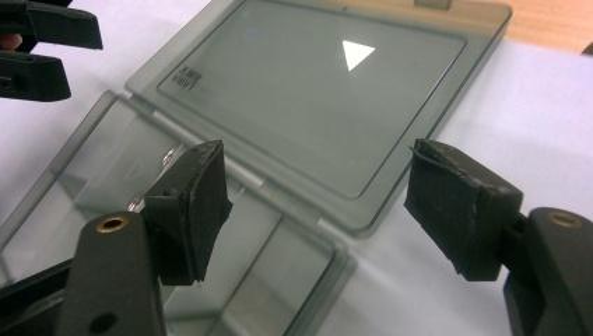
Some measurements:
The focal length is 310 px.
- camera depth of pixel (48, 237): 8.5 in.
- viewer distance to pixel (270, 37): 8.7 in.
- estimated depth of pixel (299, 126): 7.2 in.
- estimated depth of pixel (385, 237): 5.5 in.
